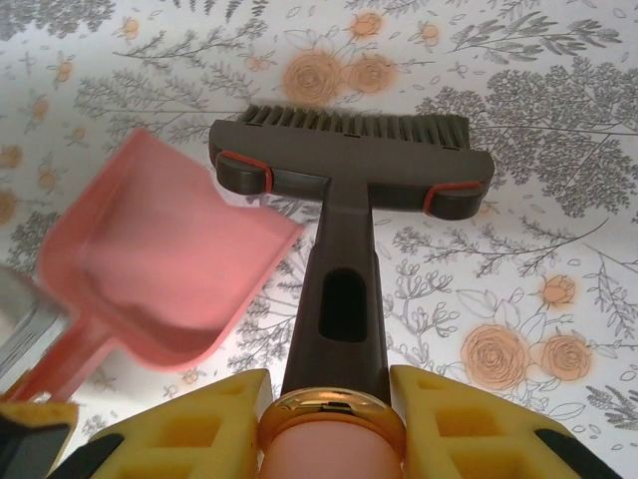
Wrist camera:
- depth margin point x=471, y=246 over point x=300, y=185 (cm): 7.1
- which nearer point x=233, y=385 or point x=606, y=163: point x=233, y=385
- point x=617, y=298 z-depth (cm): 23.1
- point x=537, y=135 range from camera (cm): 25.1
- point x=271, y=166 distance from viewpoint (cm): 17.4
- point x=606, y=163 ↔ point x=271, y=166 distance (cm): 21.5
